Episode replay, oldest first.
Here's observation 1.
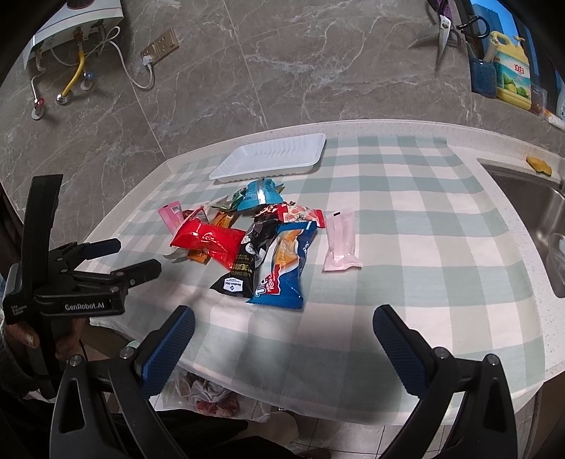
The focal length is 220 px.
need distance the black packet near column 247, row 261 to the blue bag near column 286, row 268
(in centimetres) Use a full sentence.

A straight line from the black packet near column 247, row 261 to the blue bag near column 286, row 268 would be 4.9cm long.

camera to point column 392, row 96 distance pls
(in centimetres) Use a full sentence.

From the viewpoint of this photo, point column 392, row 96 is 40.0cm away.

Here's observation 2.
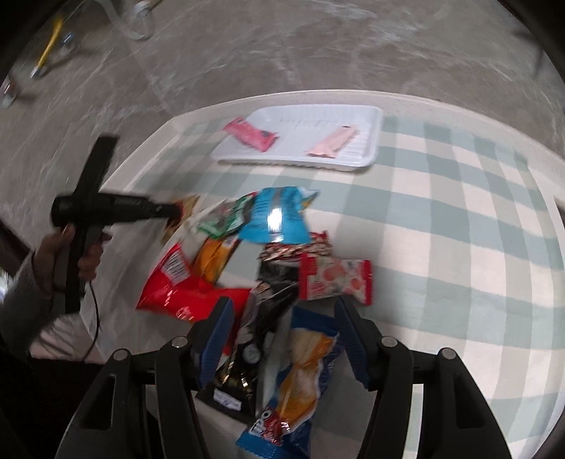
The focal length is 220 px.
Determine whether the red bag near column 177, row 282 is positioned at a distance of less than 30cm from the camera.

yep

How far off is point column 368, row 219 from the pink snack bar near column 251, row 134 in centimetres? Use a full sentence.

From the pink snack bar near column 251, row 134 to point column 368, row 219 it is 26.3cm.

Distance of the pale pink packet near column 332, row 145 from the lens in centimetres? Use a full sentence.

The range from the camera to the pale pink packet near column 332, row 145 is 29.7cm.

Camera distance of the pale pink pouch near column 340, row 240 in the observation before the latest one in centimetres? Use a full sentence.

The depth of the pale pink pouch near column 340, row 240 in the observation before the latest one is 26.2cm.

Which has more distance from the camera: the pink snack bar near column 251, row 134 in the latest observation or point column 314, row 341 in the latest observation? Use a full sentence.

Measured from the camera, the farther of point column 314, row 341 in the latest observation and the pink snack bar near column 251, row 134 in the latest observation is the pink snack bar near column 251, row 134 in the latest observation.

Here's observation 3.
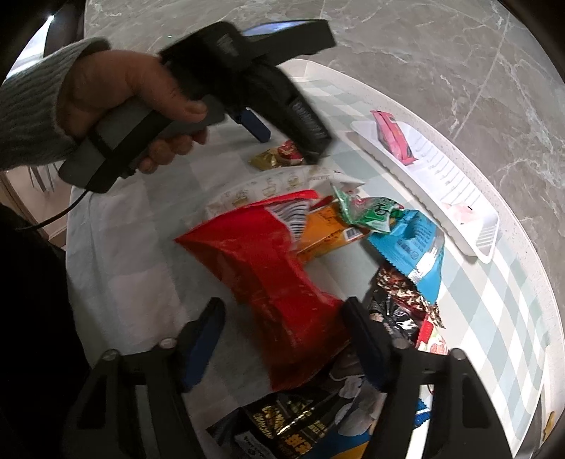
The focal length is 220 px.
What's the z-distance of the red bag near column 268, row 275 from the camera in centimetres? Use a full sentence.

From the lens, the red bag near column 268, row 275 is about 9.7cm away.

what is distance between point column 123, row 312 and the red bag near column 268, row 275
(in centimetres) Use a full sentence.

Point column 123, row 312 and the red bag near column 268, row 275 sit about 11.7cm from each other.

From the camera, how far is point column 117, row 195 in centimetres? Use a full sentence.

Looking through the camera, point column 117, row 195 is about 16.9cm away.

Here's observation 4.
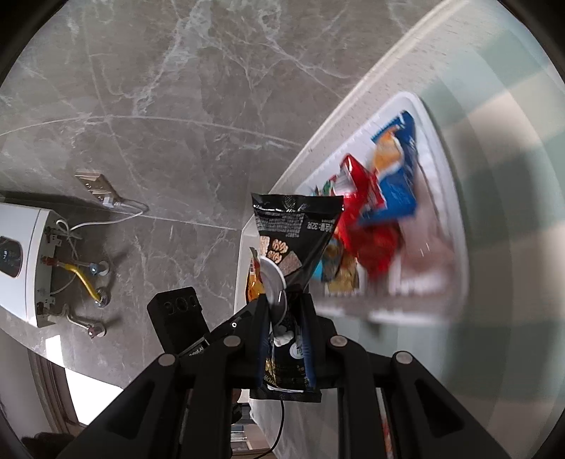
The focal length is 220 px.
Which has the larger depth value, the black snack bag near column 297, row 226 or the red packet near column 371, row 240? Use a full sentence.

In terms of distance to the camera, between the black snack bag near column 297, row 226 and the red packet near column 371, row 240 the larger belongs to the red packet.

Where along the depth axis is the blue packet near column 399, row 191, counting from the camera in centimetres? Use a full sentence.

In camera coordinates, the blue packet near column 399, row 191 has a depth of 12.6cm.

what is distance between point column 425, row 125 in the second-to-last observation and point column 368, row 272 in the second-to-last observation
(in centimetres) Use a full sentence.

The Euclidean distance from point column 425, row 125 in the second-to-last observation to point column 368, row 272 in the second-to-last observation measures 37.0cm.

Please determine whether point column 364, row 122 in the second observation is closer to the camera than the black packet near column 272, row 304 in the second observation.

nope

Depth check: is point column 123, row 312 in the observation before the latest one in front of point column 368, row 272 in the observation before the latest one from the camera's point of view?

yep

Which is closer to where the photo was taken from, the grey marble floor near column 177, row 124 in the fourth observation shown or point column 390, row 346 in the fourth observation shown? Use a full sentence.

Between the grey marble floor near column 177, row 124 in the fourth observation shown and point column 390, row 346 in the fourth observation shown, the one more in the foreground is point column 390, row 346 in the fourth observation shown.

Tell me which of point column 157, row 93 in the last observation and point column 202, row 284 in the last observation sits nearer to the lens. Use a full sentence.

Of point column 202, row 284 in the last observation and point column 157, row 93 in the last observation, the one nearer the lens is point column 157, row 93 in the last observation.

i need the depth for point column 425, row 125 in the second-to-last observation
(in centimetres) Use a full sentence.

Point column 425, row 125 in the second-to-last observation is at a depth of 31.8cm.

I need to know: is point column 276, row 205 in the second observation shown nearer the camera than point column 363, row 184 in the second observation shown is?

yep

